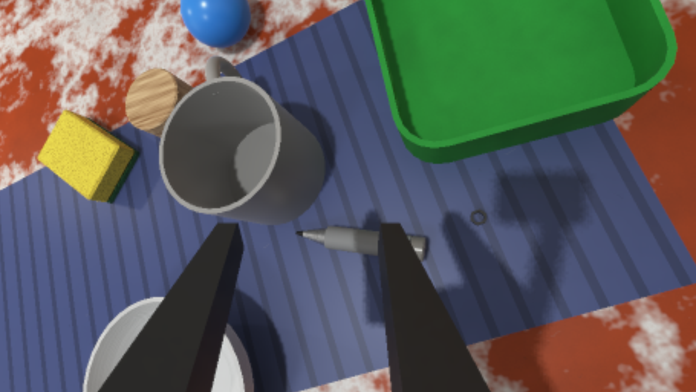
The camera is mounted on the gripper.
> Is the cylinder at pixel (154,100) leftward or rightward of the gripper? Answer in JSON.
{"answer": "left"}
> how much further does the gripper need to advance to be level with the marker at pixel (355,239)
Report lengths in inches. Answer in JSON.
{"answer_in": 3}
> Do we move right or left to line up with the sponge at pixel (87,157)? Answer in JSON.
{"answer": "left"}
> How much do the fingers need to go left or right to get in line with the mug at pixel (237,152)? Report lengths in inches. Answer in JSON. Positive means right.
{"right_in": -3}
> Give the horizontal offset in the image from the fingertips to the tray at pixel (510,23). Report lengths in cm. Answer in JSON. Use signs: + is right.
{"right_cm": 13}
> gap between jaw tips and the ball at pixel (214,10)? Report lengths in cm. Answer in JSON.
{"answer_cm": 24}
